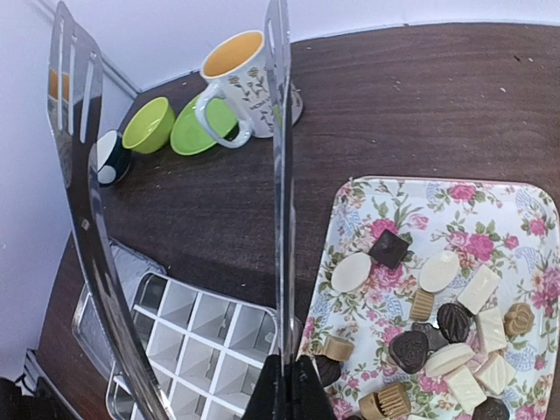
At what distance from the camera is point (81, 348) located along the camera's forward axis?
0.37 metres

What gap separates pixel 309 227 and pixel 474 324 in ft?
0.60

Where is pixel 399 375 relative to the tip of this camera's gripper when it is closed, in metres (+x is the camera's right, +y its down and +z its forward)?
(0.091, 0.080, 0.108)

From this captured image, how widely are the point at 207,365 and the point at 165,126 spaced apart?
375 mm

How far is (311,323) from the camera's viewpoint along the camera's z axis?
24.2 cm

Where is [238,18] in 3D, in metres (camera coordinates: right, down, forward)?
(-0.087, -0.356, 0.479)

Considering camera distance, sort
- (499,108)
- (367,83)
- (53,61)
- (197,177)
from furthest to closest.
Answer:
(197,177) → (367,83) → (499,108) → (53,61)

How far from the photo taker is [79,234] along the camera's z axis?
7.2 centimetres

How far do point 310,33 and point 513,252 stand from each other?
47.2 cm

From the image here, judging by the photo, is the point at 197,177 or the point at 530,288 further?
the point at 197,177

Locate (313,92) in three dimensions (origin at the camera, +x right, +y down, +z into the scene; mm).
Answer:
(41, -161, 395)

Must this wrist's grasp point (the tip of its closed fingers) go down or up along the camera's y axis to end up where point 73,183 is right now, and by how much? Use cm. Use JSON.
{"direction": "up", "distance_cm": 6.2}

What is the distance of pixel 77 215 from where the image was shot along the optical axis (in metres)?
0.07

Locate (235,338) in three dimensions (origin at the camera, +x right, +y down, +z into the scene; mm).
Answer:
(-41, 111, 234)

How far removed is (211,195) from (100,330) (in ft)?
0.89

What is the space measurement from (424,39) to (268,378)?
1.512 ft

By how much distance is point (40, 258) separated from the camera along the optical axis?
49.4cm

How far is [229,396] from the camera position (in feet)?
0.71

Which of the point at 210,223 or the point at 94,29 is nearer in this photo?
the point at 210,223

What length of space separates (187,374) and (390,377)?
0.18 m

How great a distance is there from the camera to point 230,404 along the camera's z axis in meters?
0.20

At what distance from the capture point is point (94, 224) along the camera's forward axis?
3.02 inches

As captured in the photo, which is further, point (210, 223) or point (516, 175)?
point (210, 223)

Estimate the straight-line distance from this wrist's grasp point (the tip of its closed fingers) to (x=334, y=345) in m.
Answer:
0.14

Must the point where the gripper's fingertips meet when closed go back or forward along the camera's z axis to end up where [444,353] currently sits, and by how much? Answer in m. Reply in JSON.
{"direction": "forward", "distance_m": 0.084}

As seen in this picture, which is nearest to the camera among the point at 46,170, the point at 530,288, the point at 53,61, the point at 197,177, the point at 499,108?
the point at 53,61

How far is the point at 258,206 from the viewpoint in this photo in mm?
346
